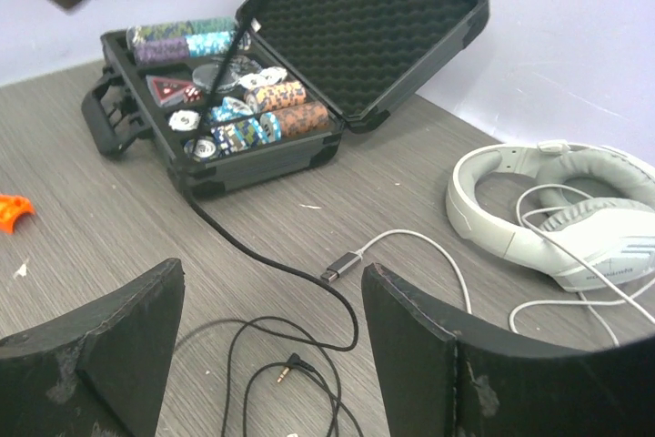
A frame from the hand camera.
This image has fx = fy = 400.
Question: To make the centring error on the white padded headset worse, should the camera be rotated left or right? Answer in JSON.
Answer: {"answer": "left"}

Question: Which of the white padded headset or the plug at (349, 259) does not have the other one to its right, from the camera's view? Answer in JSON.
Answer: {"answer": "the white padded headset"}

